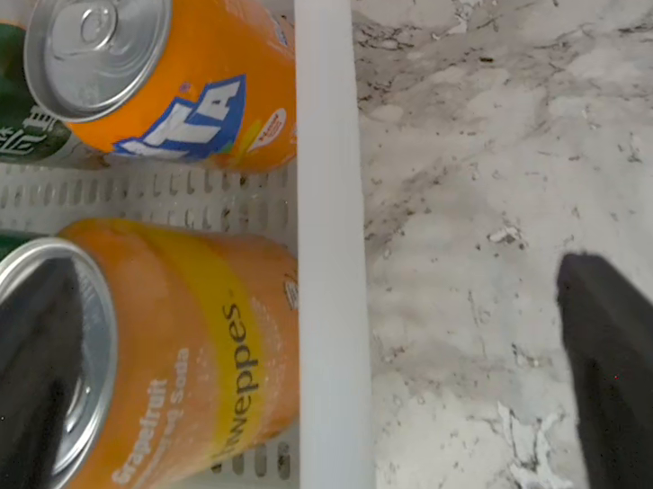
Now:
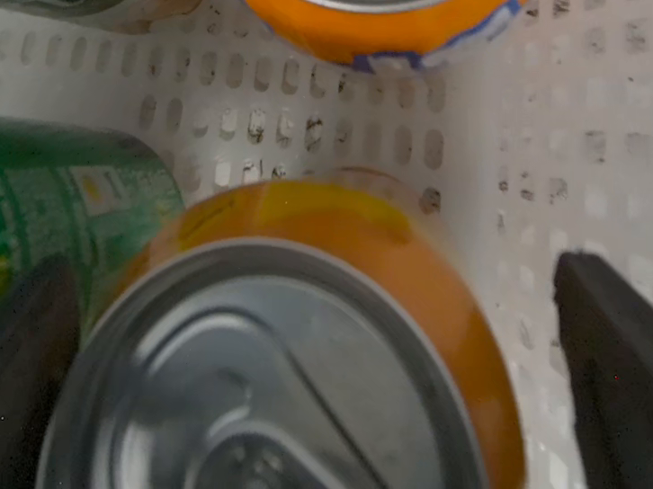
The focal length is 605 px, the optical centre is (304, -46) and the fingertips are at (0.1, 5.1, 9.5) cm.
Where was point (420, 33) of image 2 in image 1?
[130, 125]
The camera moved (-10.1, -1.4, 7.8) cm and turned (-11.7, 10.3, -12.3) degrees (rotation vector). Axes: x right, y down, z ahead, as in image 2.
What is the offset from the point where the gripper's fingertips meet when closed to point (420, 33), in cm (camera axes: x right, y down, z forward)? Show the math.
In image 1: (130, 125)
Lens distortion: small
With the camera's turn undone = (130, 125) rotated by (11.7, -10.3, 12.3) degrees = (-9, -49)
Parallax in x = -9 - 420 = -429 px
Pixels from centre = -9 - 304 = -313 px
Depth = (focal length * move right - pixels from centre * move ahead) / parallax = (605 * (-10.1) - (-313) * 7.8) / (-429) = (-6110.5 - (-2441.4)) / (-429) = -3669.1 / (-429) = 8.6 cm
Right of the camera = (x - centre x) * depth / focal length = (420 - 304) * 8.6 / 605 = 1.6 cm
Down from the camera = (y - centre y) * depth / focal length = (33 - (-46)) * 8.6 / 605 = 1.1 cm
From the fingertips = (right, down, depth) - fingertips = (1.6, 1.1, 8.6) - (0.1, 5.1, 9.5) = (1.5, -4.0, -0.9) cm
Is that point where the fingertips would close? no
